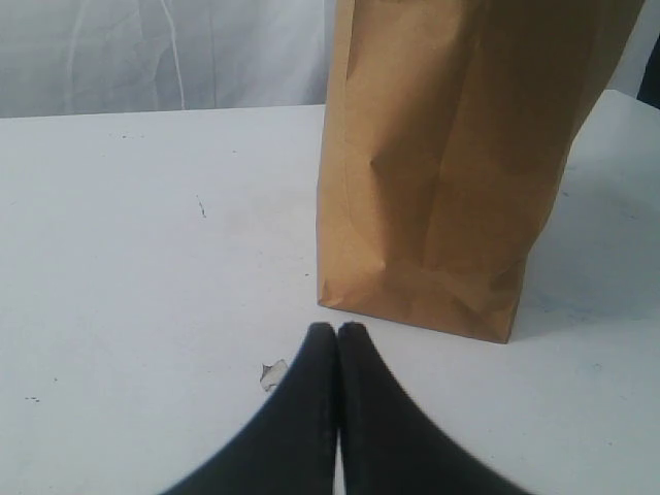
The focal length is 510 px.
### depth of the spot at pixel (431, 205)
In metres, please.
about 0.303 metres

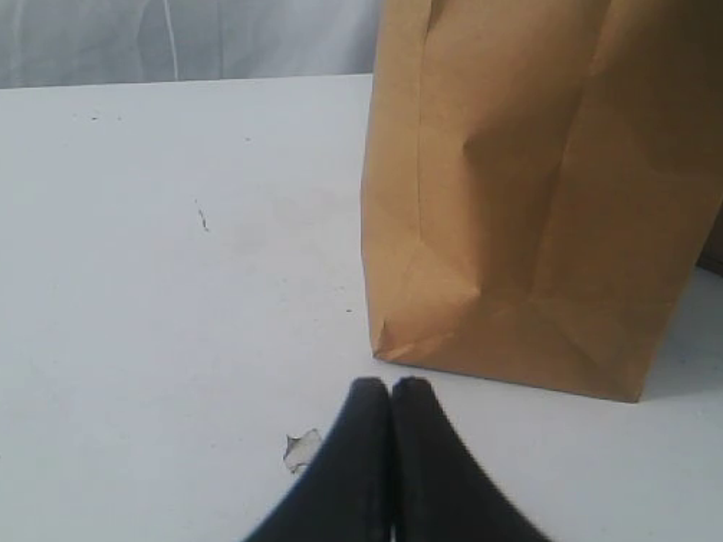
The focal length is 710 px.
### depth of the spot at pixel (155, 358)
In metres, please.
about 0.378 metres

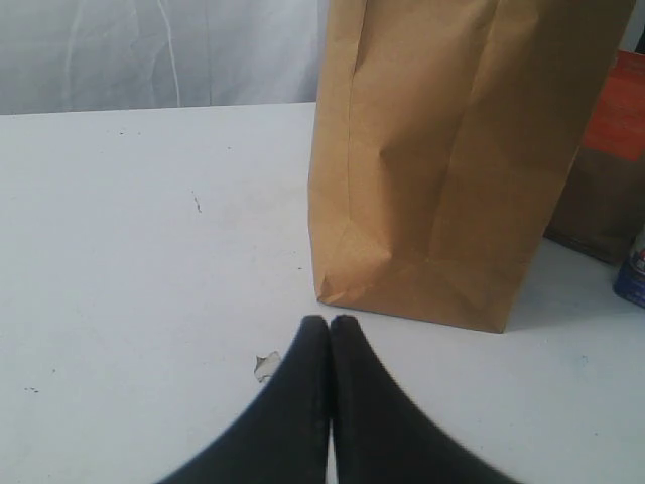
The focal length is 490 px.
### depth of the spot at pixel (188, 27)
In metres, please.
about 0.733 metres

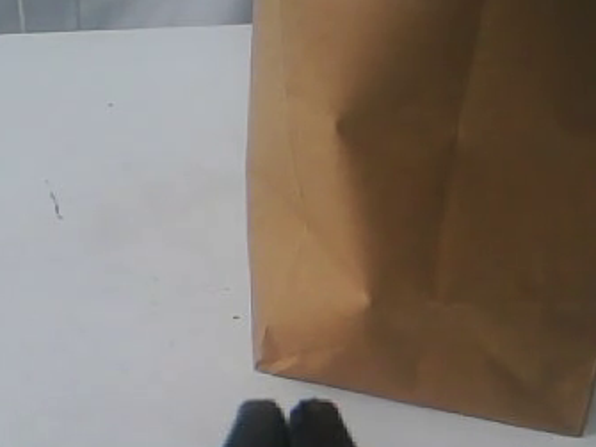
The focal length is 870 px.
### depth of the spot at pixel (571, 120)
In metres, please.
about 0.286 metres

